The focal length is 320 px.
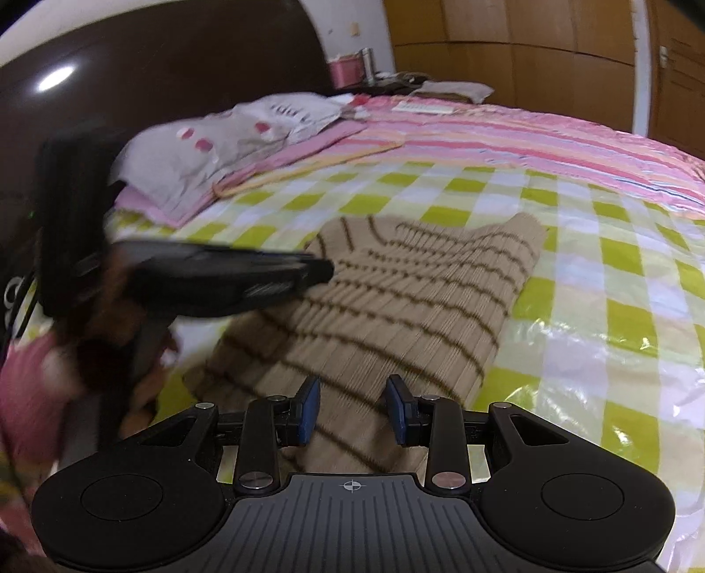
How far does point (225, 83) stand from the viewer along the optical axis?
33.73 inches

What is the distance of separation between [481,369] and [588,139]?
82.0cm

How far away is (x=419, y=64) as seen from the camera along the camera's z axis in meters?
1.800

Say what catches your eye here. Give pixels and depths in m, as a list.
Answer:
- green-and-white checked bed cover (617,273): 0.257 m

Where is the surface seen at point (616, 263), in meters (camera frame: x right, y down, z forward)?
(0.281, -0.043, 0.268)

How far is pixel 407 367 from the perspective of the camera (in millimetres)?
163

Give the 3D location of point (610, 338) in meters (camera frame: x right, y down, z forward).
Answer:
(0.211, 0.029, 0.209)

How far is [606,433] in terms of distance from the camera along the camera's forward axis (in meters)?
0.160

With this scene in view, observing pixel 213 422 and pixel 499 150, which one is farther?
pixel 499 150

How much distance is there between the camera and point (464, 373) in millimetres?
170

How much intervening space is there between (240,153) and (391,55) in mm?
1965

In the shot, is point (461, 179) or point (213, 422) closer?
point (213, 422)

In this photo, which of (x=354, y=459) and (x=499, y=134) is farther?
(x=499, y=134)

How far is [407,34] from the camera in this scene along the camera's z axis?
166.5 centimetres

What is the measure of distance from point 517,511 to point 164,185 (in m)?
0.656

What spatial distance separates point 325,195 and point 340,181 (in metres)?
0.065

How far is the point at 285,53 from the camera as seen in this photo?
3.347 feet

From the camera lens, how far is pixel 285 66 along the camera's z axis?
1.045 meters
